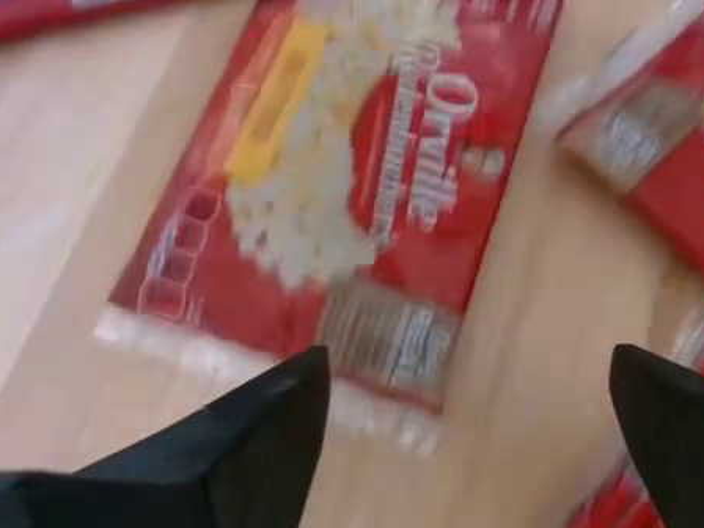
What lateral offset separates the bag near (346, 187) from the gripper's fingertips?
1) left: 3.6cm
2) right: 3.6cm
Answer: 1) left: 3.6cm
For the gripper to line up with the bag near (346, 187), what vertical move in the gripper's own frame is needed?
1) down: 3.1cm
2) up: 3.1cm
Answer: 2) up: 3.1cm
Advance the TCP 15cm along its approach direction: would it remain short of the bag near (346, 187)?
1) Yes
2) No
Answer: 2) No
